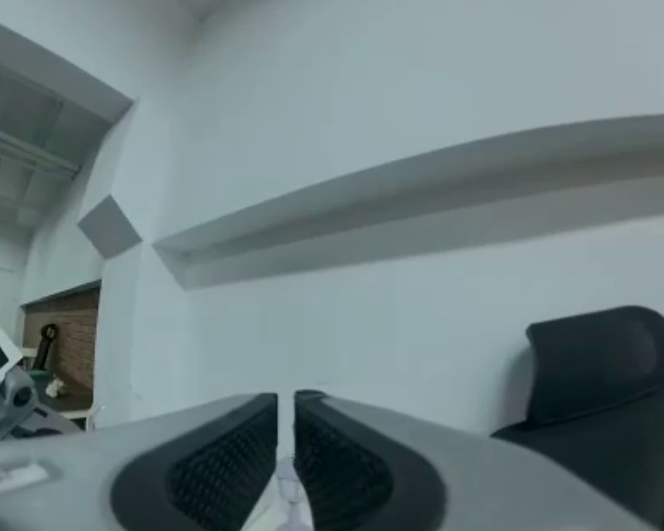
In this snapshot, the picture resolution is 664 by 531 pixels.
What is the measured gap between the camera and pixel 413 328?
1.858 feet

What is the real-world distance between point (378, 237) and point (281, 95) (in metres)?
0.496

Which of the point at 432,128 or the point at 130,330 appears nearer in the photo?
the point at 432,128

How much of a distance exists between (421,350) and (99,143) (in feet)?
9.875

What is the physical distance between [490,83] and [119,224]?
3.799 ft

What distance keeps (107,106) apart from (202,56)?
55.2cm

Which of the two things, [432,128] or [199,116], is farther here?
[199,116]

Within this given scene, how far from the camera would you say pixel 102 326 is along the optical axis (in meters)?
0.800

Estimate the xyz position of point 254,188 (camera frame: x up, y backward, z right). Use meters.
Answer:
(0.198, -0.626, -0.194)

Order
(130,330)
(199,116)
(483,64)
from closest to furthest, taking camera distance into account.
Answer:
(483,64)
(130,330)
(199,116)

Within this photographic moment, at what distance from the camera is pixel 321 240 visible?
27.46 inches

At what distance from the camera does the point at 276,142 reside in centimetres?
63.1

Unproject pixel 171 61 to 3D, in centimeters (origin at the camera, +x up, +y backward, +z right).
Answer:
(113.3, -102.0, -82.8)

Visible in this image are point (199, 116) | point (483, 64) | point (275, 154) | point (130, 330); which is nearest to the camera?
point (483, 64)

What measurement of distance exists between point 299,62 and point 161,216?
700 millimetres

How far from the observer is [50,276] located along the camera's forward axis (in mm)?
1659

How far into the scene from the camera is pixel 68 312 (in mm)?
1557

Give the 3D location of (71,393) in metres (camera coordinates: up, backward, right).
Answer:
(-0.790, -0.977, -1.502)

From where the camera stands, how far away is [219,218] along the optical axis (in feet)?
2.188

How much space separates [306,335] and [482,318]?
0.412 metres

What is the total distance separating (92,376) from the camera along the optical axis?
3.926ft

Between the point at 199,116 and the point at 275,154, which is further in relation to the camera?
the point at 199,116

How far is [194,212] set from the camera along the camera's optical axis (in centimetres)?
71.4
